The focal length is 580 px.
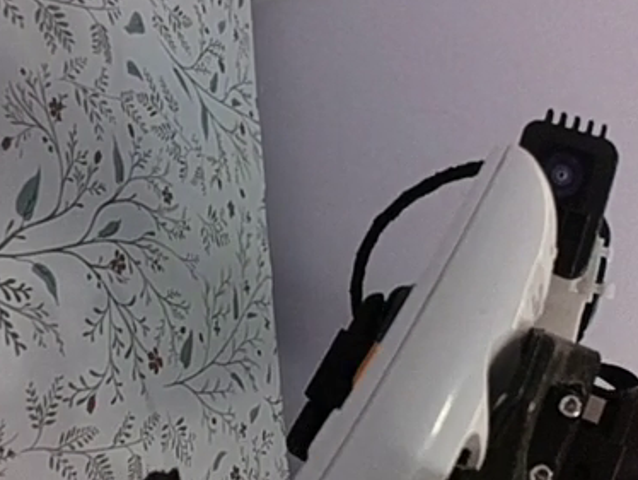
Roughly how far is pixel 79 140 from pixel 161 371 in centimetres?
16.8

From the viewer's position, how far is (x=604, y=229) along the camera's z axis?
0.20m

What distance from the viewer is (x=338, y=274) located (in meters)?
0.70

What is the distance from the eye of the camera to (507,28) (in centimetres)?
68.4

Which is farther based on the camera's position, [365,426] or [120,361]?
[120,361]

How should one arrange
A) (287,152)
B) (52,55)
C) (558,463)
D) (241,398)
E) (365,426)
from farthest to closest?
(287,152), (241,398), (52,55), (558,463), (365,426)

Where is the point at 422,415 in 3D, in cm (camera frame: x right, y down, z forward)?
(1.5, 2.5, 7.9)

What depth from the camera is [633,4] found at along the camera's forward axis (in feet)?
2.12

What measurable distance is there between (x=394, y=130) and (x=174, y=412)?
44.5cm

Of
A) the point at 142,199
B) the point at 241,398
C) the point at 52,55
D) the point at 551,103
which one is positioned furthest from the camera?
the point at 551,103

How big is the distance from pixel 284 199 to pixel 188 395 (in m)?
0.35

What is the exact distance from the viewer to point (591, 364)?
0.492 feet

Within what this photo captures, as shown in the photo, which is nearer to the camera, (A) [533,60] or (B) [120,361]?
(B) [120,361]

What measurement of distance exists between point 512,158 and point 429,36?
2.115 feet

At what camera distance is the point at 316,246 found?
0.71 metres

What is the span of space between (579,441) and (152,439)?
292 millimetres

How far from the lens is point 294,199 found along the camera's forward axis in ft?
2.37

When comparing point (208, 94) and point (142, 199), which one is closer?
point (142, 199)

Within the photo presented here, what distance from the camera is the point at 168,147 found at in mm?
446

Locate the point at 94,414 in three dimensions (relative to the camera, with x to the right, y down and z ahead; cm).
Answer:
(-12.9, 10.3, 31.2)

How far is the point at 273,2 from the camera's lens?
0.76 meters

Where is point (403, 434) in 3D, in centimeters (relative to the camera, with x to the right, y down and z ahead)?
(1.2, 2.7, 7.7)
